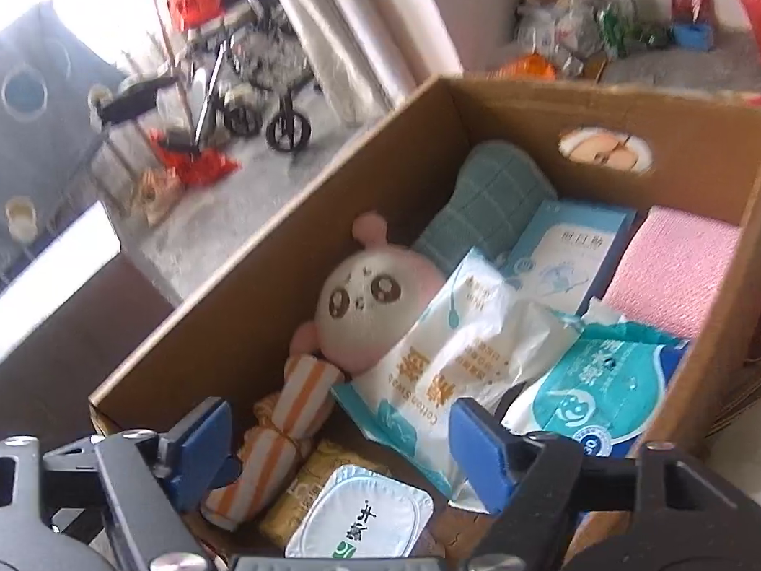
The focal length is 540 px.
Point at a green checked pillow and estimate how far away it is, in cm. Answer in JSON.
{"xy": [496, 189], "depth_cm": 39.8}
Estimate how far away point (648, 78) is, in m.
1.317
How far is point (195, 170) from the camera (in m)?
2.110
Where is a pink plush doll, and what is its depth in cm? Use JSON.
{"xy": [374, 297], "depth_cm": 35.2}
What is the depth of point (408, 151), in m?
0.413
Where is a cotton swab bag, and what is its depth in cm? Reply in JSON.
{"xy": [446, 362], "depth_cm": 30.4}
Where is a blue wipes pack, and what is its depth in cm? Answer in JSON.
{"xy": [597, 391], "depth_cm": 24.7}
